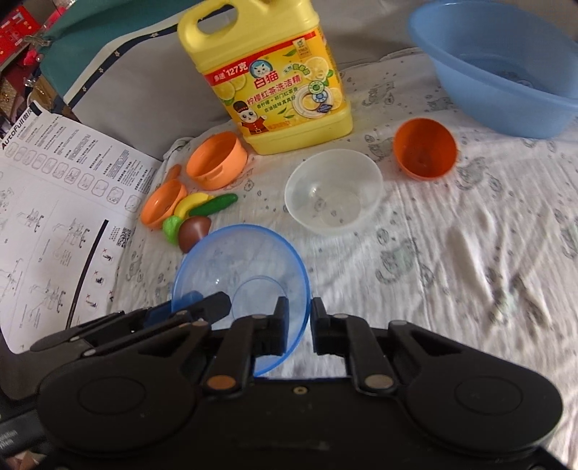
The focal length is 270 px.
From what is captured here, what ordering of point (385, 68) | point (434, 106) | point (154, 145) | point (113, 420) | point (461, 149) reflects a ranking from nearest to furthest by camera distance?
1. point (113, 420)
2. point (461, 149)
3. point (434, 106)
4. point (385, 68)
5. point (154, 145)

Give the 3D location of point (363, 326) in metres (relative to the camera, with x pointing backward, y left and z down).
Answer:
(-0.090, -0.023, 0.031)

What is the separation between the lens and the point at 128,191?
50.1cm

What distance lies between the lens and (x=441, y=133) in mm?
226

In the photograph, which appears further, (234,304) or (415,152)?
(415,152)

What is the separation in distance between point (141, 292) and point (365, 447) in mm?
390

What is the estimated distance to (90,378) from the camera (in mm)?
45

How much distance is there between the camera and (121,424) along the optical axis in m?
0.035

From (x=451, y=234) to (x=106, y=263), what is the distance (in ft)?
1.781

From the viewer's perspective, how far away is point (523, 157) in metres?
0.208

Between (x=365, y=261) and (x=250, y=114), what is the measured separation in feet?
0.718

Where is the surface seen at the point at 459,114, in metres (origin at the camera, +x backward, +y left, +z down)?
(-0.265, -0.199, -0.155)

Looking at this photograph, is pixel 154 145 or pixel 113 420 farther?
pixel 154 145

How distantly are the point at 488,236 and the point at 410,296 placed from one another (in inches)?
3.62

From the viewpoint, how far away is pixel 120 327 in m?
0.151

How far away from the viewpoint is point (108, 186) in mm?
473

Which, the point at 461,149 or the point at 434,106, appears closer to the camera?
the point at 461,149

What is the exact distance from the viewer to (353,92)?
1.089 ft

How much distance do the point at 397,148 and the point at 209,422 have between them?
25.8cm

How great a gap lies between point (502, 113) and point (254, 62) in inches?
10.66

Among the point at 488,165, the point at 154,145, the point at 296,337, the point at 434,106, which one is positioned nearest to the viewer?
the point at 296,337

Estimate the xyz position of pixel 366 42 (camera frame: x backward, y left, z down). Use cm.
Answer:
(-32.4, -10.3, -30.3)

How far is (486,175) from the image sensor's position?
0.725ft
